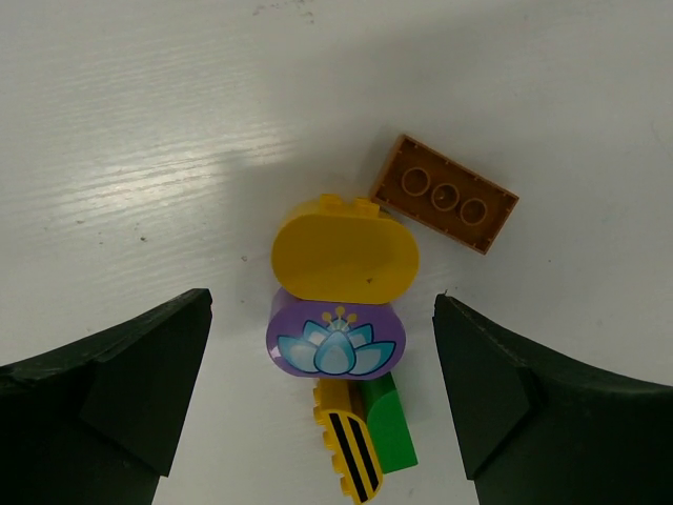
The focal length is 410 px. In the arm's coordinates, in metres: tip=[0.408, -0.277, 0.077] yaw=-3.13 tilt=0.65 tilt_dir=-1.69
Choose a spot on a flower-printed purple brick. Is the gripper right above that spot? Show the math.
Flower-printed purple brick: at (317, 339)
Where the gripper would land: (316, 280)
Gap right in the image ≈ 0.001 m
Gap up in the image ≈ -0.028 m
Image right, in the arm's axes = (cos(yaw), sin(yaw)) = (cos(-3.13), sin(-3.13)) = (-1.000, -0.012)
Image up, in the arm's axes = (-sin(yaw), cos(yaw)) = (0.012, -1.000)
Move = gap right × image right + gap up × image up = 0.001 × (-1.000, -0.012) + (-0.028) × (0.012, -1.000) = (-0.001, 0.028) m
New position = tip + move = (0.408, -0.277) + (-0.001, 0.028) = (0.407, -0.249) m
Distance to move = √((-0.001)² + 0.028²) = 0.028 m
Lined up (within 0.02 m)? 0.028 ≥ 0.02, so no
